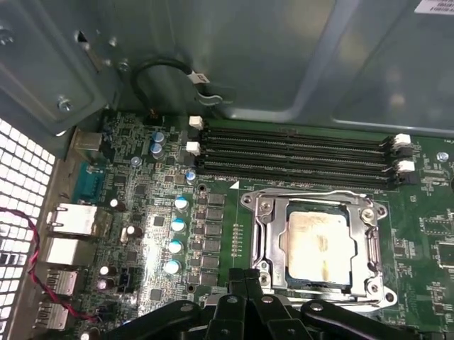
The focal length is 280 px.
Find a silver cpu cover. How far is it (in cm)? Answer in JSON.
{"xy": [316, 253], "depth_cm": 17.8}
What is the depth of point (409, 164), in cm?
18.8
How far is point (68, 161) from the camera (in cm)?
17.5
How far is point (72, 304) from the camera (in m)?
0.165
